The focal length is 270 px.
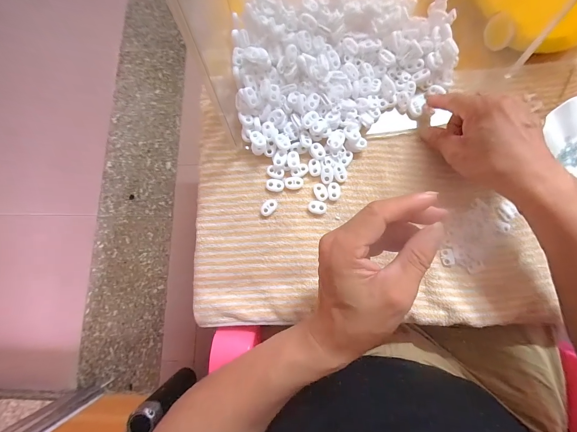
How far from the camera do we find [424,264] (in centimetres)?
18.8

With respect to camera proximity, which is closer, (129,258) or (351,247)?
(351,247)

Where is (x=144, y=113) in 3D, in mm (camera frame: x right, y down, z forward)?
(-511, -363, 950)

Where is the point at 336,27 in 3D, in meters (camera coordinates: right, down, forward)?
(0.057, -0.224, 0.317)

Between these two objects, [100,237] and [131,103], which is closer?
[100,237]

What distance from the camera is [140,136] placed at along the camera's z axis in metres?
0.93

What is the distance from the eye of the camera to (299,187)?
0.33 meters

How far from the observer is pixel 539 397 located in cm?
32.8

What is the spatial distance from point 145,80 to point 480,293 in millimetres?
1161

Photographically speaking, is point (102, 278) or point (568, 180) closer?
point (568, 180)

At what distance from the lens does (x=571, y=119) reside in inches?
12.57

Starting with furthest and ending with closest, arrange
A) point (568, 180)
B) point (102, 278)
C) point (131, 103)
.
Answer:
point (131, 103), point (102, 278), point (568, 180)

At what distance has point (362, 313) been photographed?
0.18m

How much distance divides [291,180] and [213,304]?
175mm

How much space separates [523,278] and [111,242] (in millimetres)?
1007

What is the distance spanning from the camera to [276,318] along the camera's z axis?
0.31 metres

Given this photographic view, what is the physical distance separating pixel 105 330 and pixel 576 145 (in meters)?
1.09

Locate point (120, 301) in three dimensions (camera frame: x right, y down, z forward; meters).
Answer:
(-0.511, 0.260, 0.815)

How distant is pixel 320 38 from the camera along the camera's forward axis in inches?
12.33

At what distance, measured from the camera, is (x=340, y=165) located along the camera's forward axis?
32.9cm

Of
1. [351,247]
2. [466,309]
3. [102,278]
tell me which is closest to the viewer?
[351,247]

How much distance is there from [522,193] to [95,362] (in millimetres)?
1037

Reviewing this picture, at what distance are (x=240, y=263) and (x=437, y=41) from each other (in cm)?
36.2
